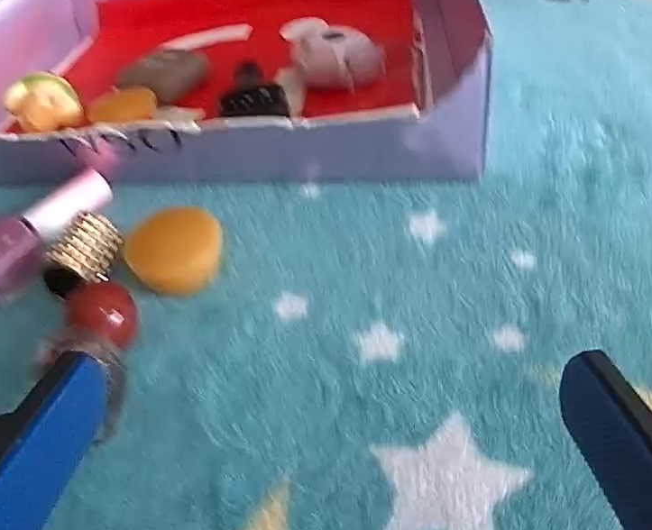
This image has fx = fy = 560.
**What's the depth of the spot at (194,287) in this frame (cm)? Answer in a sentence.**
From the viewpoint of this photo, the spot at (194,287) is 19.4cm away.

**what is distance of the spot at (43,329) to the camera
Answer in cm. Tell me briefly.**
The spot at (43,329) sits 19.0cm from the camera.

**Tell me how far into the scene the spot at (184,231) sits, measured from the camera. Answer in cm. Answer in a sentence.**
Seen from the camera, the spot at (184,231) lies at a depth of 19.8cm.

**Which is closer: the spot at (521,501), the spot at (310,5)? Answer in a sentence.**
Looking at the spot at (521,501) and the spot at (310,5), the camera sits closer to the spot at (521,501).

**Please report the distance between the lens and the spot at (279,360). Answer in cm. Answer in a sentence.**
From the viewpoint of this photo, the spot at (279,360) is 17.5cm away.

